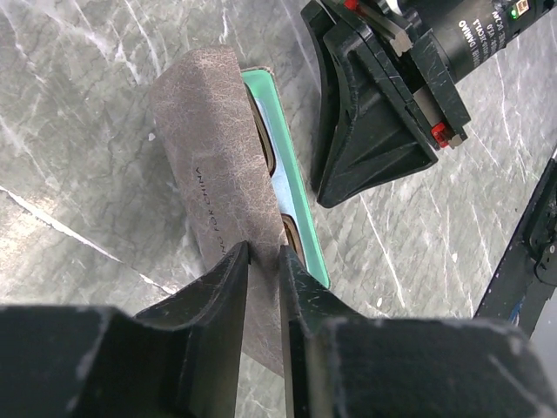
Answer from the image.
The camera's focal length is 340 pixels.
Query: Pixel (16,16) from pixel (195,39), distance? (in m) Tell me briefly.
Result: Close to 0.089 m.
Query: Please tell me the depth of pixel (58,259) as seen from the camera. (in m) Tell me briefly.
Result: Depth: 0.182 m.
Query: How far is pixel (16,16) from where the picture was taken? (in m) Answer in a sentence.
Result: Its depth is about 0.166 m.
